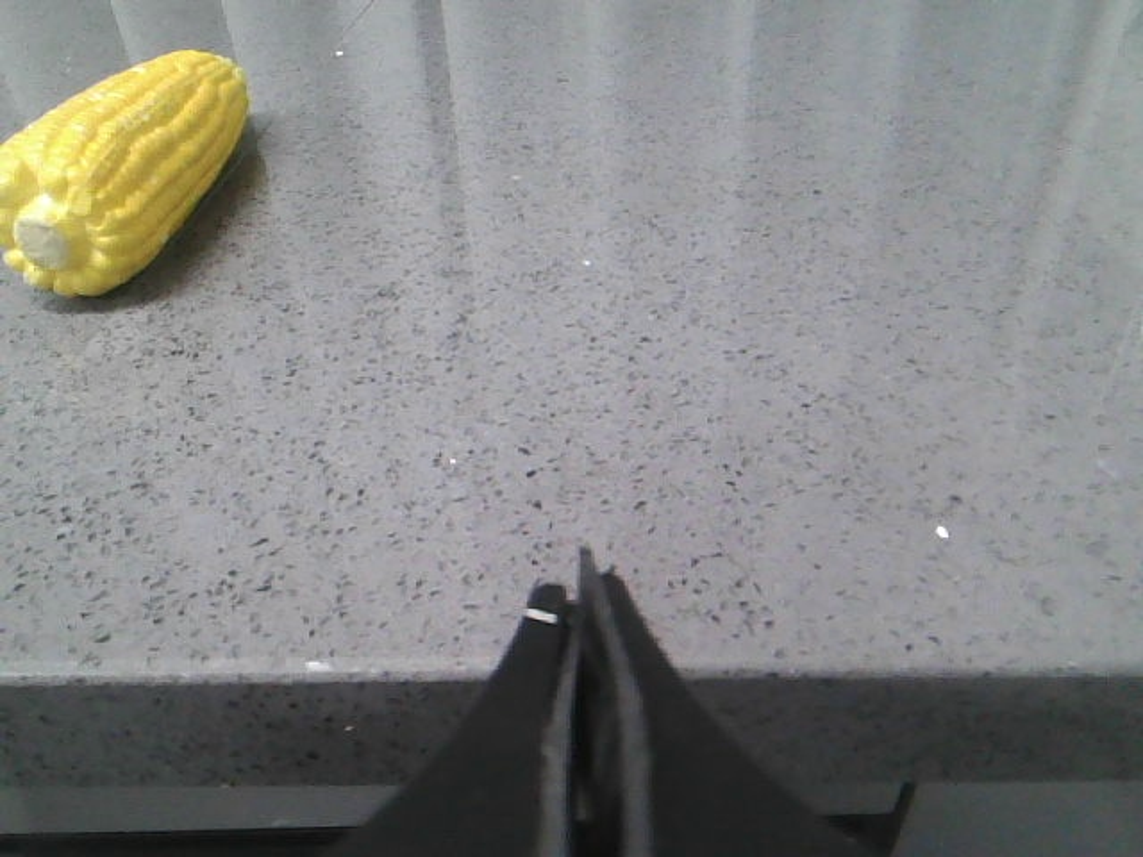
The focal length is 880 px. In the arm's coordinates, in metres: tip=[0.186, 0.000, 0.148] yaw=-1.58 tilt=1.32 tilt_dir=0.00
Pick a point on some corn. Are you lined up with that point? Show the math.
Corn: pixel (100, 179)
Going straight down, the gripper lands at: (604, 828)
Error right in the picture ≈ -0.141 m
Error up in the picture ≈ 0.178 m
Picture right, in the arm's axes = (cos(yaw), sin(yaw)) = (cos(-1.58), sin(-1.58)) = (-0.009, -1.000)
Picture up, in the arm's axes = (-sin(yaw), cos(yaw)) = (1.000, -0.009)
Move = error right × picture right + error up × picture up = -0.141 × (-0.009, -1.000) + 0.178 × (1.000, -0.009) = (0.179, 0.139) m
Target = tip + move = (0.186, 0.000) + (0.179, 0.139) = (0.365, 0.139) m
Length of the move = √(0.179² + 0.139²) = 0.227 m
Lined up (within 0.02 m)? 0.227 ≥ 0.02, so no
